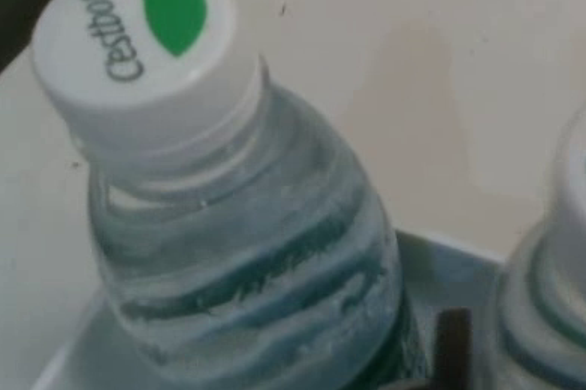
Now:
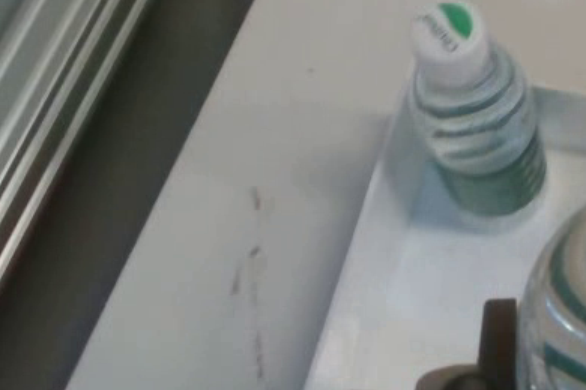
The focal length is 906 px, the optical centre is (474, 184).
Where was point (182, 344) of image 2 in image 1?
out of view
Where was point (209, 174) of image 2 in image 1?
out of view
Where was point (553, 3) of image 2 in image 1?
[491, 122]
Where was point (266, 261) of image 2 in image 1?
out of view
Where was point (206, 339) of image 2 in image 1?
out of view
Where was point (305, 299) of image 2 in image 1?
out of view
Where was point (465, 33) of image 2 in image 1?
[172, 45]
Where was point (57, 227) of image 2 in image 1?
out of view
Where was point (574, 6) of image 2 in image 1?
[524, 131]
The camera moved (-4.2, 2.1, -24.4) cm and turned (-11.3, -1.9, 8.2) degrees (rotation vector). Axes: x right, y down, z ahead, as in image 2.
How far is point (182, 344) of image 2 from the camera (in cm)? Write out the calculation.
Match in image 1: out of view, so can't triangulate
Depth ≈ 54.5 cm
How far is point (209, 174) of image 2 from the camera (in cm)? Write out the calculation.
Match in image 1: out of view, so can't triangulate
Depth ≈ 58.7 cm
